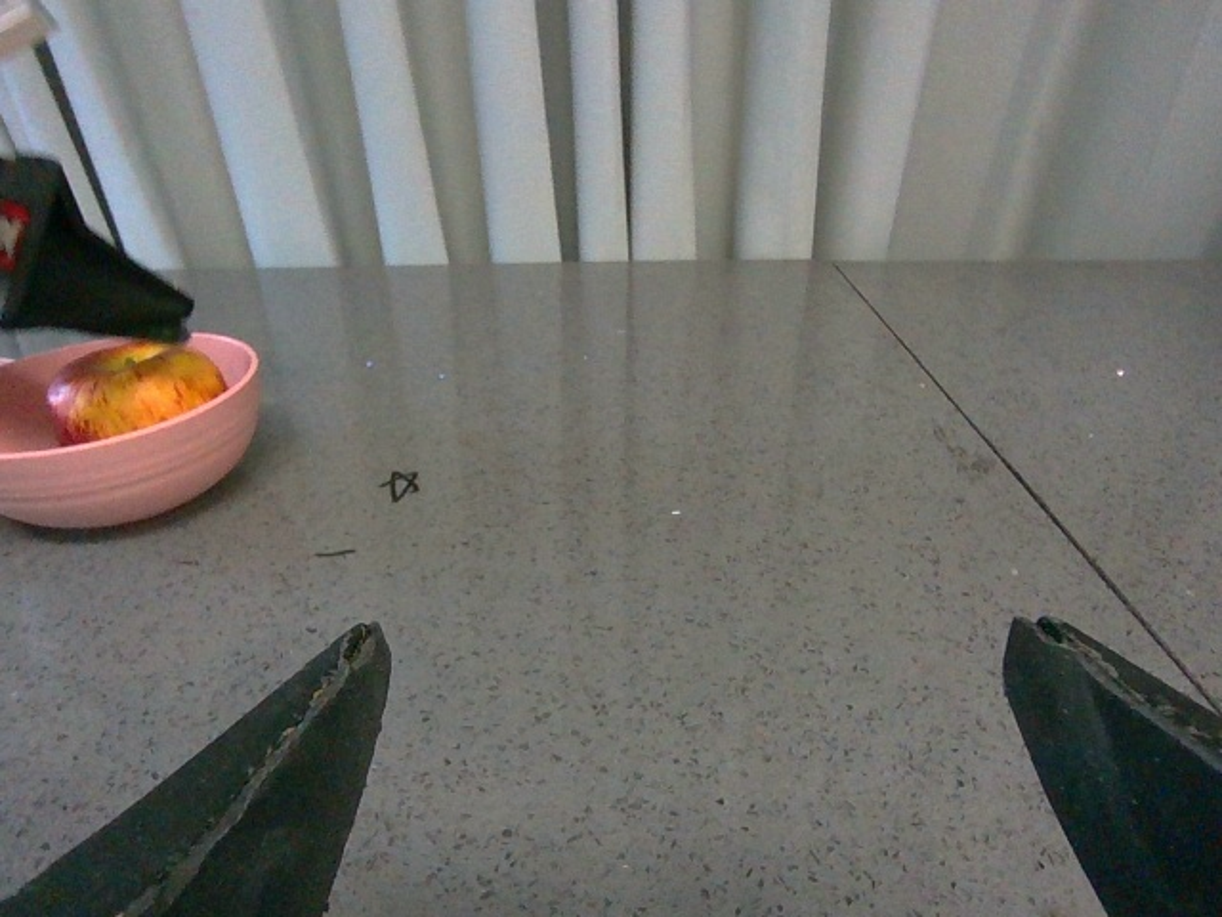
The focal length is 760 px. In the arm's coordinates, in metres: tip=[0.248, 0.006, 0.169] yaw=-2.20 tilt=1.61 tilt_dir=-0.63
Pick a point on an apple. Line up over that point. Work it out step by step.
Apple: at (132, 386)
Spot straight below the gripper: below the picture
Gap right in the picture: about -0.221 m
Gap up in the picture: about 0.231 m
Picture right, in the arm's axes = (cos(yaw), sin(yaw)) = (cos(-2.20), sin(-2.20)) = (-0.589, -0.808)
Picture up, in the arm's axes = (-sin(yaw), cos(yaw)) = (0.808, -0.589)
Move = gap right * picture right + gap up * picture up = -0.221 * (-0.589, -0.808) + 0.231 * (0.808, -0.589) = (0.317, 0.043) m
Target = tip + move = (0.248, 0.006) + (0.317, 0.043) = (0.565, 0.049) m
Length of the move = sqrt(0.317^2 + 0.043^2) = 0.320 m
Lined up already (within 0.02 m)? 0.320 >= 0.02, so no
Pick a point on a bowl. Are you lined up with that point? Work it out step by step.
Bowl: at (117, 459)
Spot straight below the gripper: below the picture
Gap right in the picture: about -0.206 m
Gap up in the picture: about 0.186 m
Picture right, in the arm's axes = (cos(yaw), sin(yaw)) = (cos(-2.20), sin(-2.20)) = (-0.589, -0.808)
Picture up, in the arm's axes = (-sin(yaw), cos(yaw)) = (0.808, -0.589)
Move = gap right * picture right + gap up * picture up = -0.206 * (-0.589, -0.808) + 0.186 * (0.808, -0.589) = (0.272, 0.057) m
Target = tip + move = (0.248, 0.006) + (0.272, 0.057) = (0.520, 0.063) m
Length of the move = sqrt(0.272^2 + 0.057^2) = 0.278 m
Lined up (within 0.02 m)? 0.278 >= 0.02, so no
